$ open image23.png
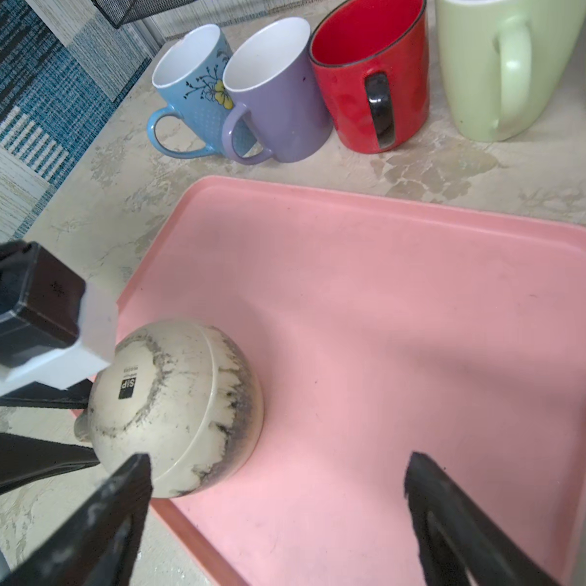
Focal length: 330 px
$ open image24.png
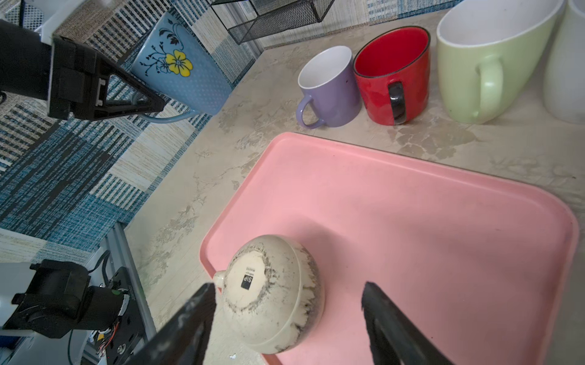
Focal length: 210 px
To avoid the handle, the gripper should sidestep left.
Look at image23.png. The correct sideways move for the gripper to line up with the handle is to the left.
